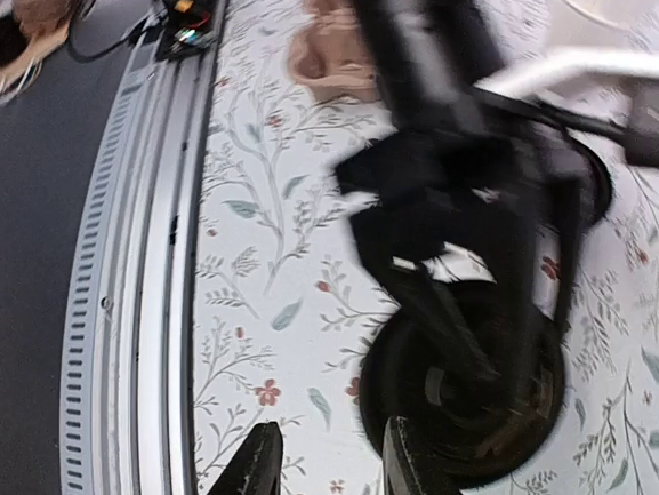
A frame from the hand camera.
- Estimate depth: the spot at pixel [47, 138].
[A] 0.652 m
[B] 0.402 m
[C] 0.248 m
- B
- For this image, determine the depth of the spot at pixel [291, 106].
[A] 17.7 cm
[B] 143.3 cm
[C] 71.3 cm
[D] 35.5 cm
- D
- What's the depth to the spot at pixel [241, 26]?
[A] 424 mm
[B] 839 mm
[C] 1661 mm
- A
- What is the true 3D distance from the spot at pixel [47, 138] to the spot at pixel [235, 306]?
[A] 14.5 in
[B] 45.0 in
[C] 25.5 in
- A
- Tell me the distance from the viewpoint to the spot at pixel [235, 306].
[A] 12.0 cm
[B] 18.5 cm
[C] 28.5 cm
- C
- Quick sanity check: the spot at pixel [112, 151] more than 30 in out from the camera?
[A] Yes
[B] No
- B
